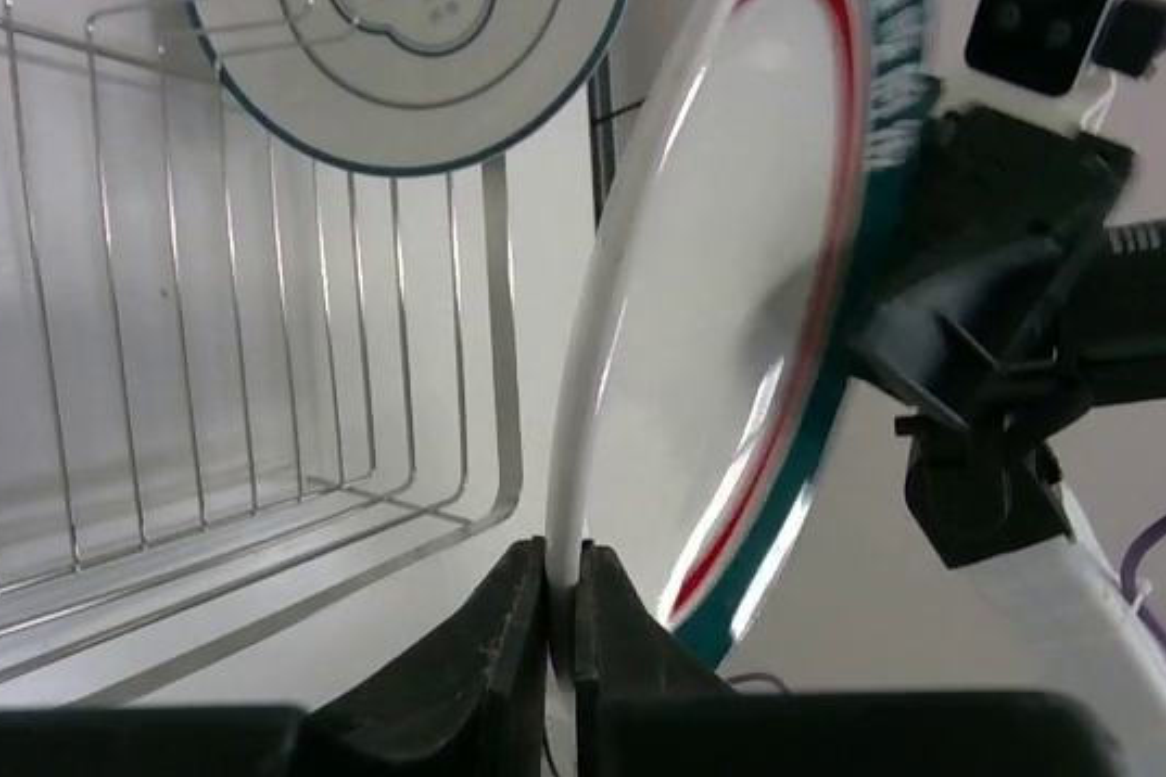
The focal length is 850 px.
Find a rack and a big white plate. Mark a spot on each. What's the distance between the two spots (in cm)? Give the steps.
Rack: pixel (209, 361), depth: about 39.5 cm
Big white plate: pixel (391, 48), depth: about 36.2 cm
Offset across the image: about 16.0 cm
Depth offset = 39.5 - 36.2 = 3.3 cm
Straight-line distance = sqrt(offset across the image^2 + depth offset^2) = sqrt(16.0^2 + 3.3^2) = 16.3 cm
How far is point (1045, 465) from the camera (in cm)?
39.9
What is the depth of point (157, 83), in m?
0.365
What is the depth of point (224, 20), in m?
0.370
